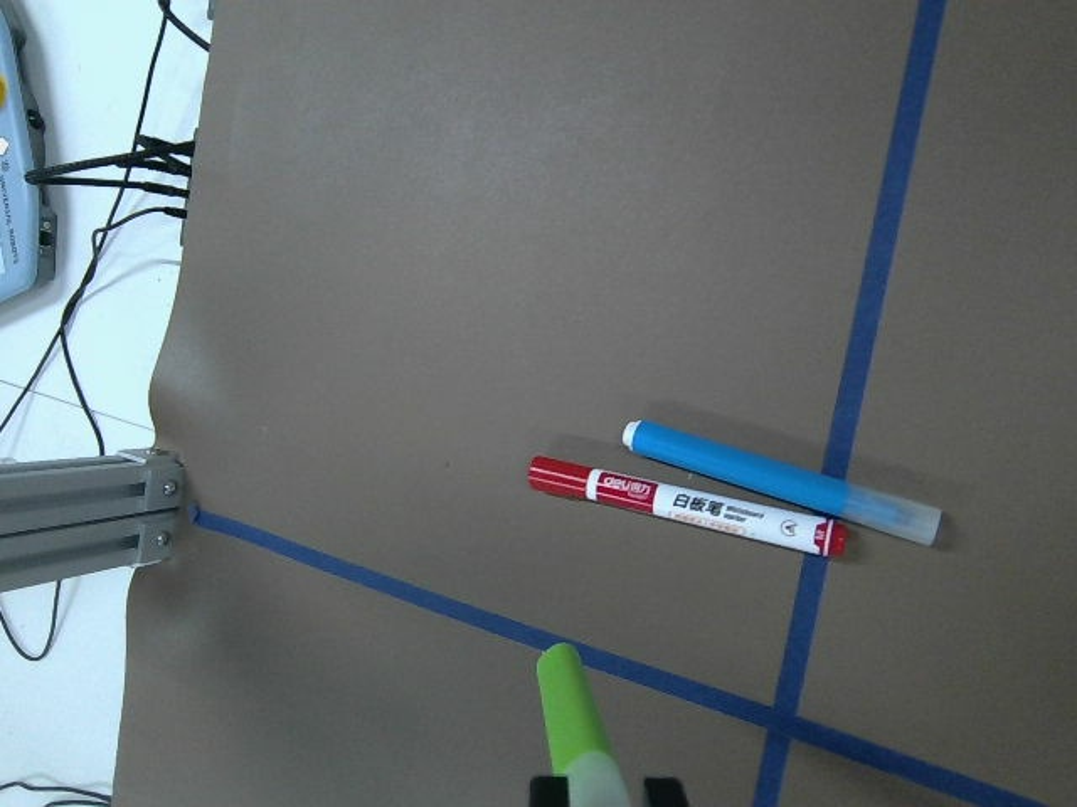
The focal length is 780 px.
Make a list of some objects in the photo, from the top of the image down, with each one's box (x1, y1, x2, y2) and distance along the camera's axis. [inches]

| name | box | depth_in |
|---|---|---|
| blue electronic device | [0, 0, 56, 303] | 26.5 |
| blue marker | [623, 420, 941, 545] | 12.3 |
| gray metal bracket | [0, 449, 185, 592] | 17.0 |
| red whiteboard marker | [528, 456, 846, 556] | 12.8 |

